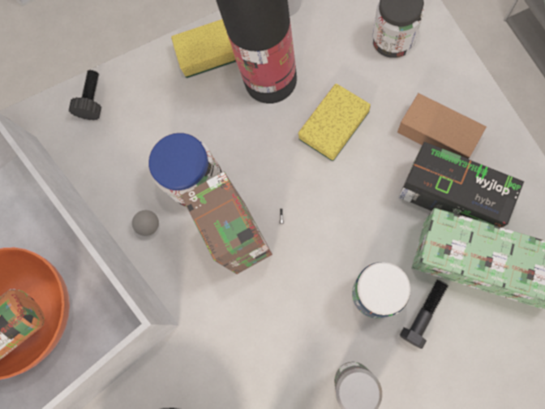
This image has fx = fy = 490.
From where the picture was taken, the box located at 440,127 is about 71.4 centimeters away.
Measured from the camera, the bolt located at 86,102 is 78.4 centimeters away.
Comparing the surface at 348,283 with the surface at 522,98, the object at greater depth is the surface at 522,98.
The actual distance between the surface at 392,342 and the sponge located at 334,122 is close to 33.7 centimeters.
